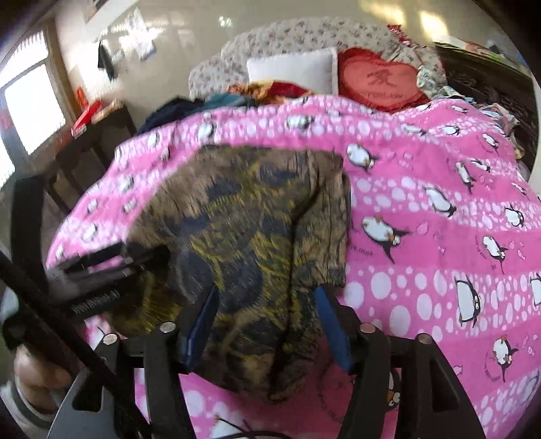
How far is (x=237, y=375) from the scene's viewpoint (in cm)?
9.4

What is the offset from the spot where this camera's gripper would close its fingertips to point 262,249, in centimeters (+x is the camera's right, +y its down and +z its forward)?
(-0.4, -2.5, 0.4)

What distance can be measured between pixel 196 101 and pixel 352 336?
902 millimetres

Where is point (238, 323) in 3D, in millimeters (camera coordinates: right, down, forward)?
(-17, 56, 118)

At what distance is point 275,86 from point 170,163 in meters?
0.519

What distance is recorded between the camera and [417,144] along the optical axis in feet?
0.726

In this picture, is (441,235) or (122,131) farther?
(122,131)

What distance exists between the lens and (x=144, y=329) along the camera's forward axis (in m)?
0.136

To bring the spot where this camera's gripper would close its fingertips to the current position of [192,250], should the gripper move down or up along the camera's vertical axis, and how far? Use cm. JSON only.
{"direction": "up", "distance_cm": 2.2}

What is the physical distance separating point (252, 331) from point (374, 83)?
2.830ft

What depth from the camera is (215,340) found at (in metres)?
0.116

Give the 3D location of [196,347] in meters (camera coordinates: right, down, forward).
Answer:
(-0.028, 0.046, 0.071)

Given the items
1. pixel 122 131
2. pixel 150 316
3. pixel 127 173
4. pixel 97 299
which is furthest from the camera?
pixel 122 131

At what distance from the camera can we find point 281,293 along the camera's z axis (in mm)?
120

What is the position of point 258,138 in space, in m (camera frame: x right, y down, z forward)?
(-0.013, -0.156, 0.319)

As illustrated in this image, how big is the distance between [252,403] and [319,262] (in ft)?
0.367

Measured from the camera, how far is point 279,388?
0.093 m

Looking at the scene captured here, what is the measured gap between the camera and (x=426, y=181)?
20.6 cm

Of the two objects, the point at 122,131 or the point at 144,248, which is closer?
the point at 144,248

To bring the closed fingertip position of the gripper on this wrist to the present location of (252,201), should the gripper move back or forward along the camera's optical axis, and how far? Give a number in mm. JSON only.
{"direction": "forward", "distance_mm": 49}

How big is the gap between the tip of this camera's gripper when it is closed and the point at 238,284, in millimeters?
21

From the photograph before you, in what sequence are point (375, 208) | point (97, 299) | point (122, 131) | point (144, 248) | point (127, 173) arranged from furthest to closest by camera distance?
point (122, 131)
point (127, 173)
point (375, 208)
point (144, 248)
point (97, 299)

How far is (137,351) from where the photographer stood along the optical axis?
0.060 meters

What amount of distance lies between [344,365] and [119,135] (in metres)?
2.234

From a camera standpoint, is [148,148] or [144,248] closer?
[144,248]

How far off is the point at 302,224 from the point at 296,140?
0.653 ft

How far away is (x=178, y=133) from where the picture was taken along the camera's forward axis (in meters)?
0.392
